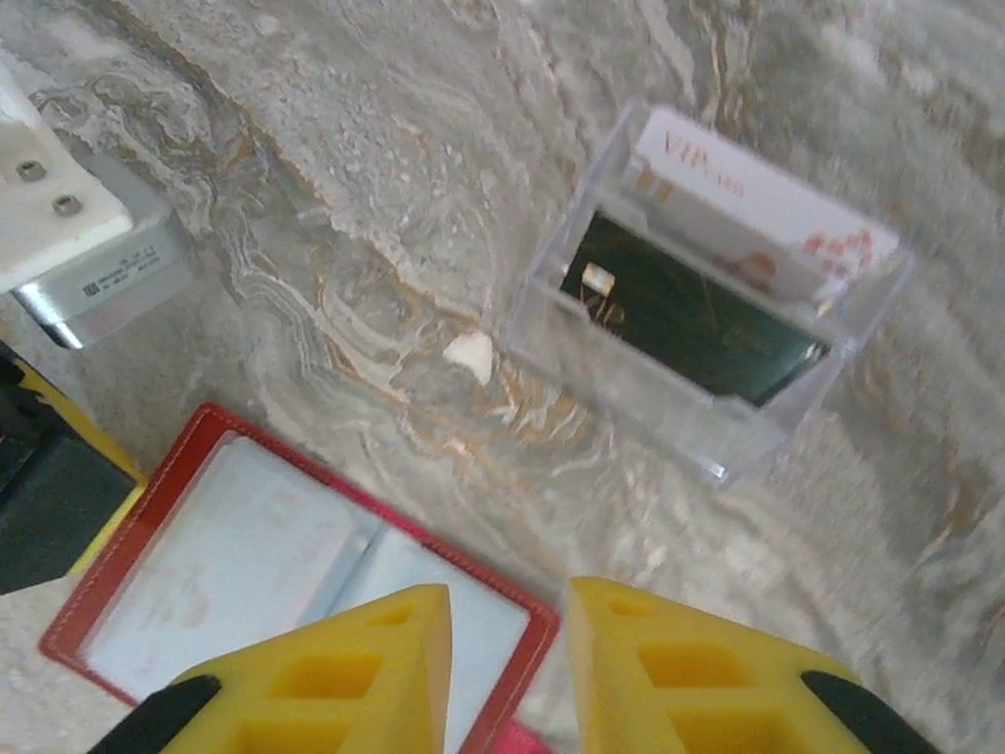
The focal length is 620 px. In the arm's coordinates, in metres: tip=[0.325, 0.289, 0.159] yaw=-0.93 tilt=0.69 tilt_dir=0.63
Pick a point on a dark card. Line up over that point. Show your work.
Dark card: pixel (691, 322)
Where the gripper would land: (506, 564)
Offset right in the image ≈ 0.065 m
Offset up in the image ≈ 0.081 m
Image right, in the arm's axes = (cos(yaw), sin(yaw)) = (cos(-0.93), sin(-0.93)) = (0.598, -0.802)
Image up, in the arm's axes = (-sin(yaw), cos(yaw)) = (0.802, 0.598)
Move = offset right * image right + offset up * image up = 0.065 * (0.598, -0.802) + 0.081 * (0.802, 0.598) = (0.104, -0.004) m
Goal = tip + move = (0.325, 0.289) + (0.104, -0.004) = (0.429, 0.285) m
Distance to move = sqrt(0.104^2 + (-0.004)^2) = 0.104 m
Lined up to begin with (within 0.02 m)? 0.104 >= 0.02, so no
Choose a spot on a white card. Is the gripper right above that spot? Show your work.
White card: pixel (754, 197)
Where the gripper would land: (506, 564)
Offset right in the image ≈ 0.081 m
Offset up in the image ≈ 0.114 m
Image right, in the arm's axes = (cos(yaw), sin(yaw)) = (cos(-0.93), sin(-0.93)) = (0.598, -0.802)
Image up, in the arm's axes = (-sin(yaw), cos(yaw)) = (0.802, 0.598)
Move = offset right * image right + offset up * image up = 0.081 * (0.598, -0.802) + 0.114 * (0.802, 0.598) = (0.140, 0.003) m
Goal = tip + move = (0.325, 0.289) + (0.140, 0.003) = (0.465, 0.292) m
Distance to move = sqrt(0.140^2 + 0.003^2) = 0.140 m
Lined up (within 0.02 m)? 0.140 >= 0.02, so no
